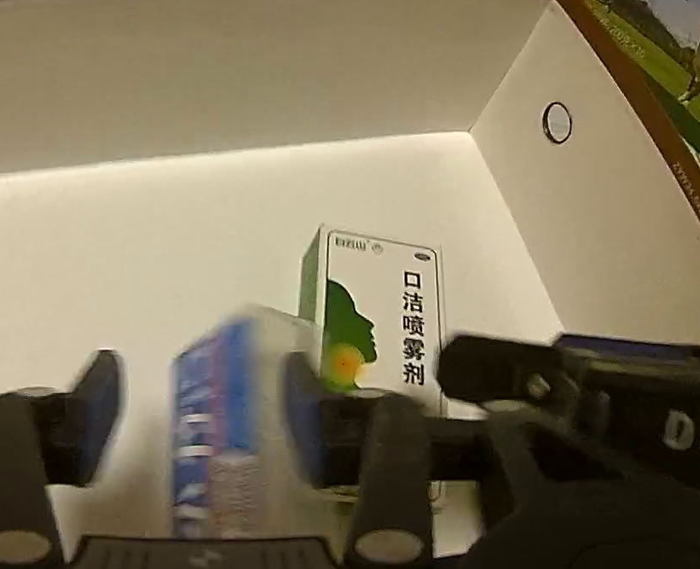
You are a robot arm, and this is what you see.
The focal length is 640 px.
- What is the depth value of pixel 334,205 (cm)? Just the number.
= 31.6
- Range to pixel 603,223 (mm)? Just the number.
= 291
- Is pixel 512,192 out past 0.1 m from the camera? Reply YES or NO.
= YES
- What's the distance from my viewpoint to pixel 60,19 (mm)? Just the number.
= 196
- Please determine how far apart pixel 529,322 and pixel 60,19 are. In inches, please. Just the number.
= 10.2
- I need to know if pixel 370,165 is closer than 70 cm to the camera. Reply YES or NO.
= YES
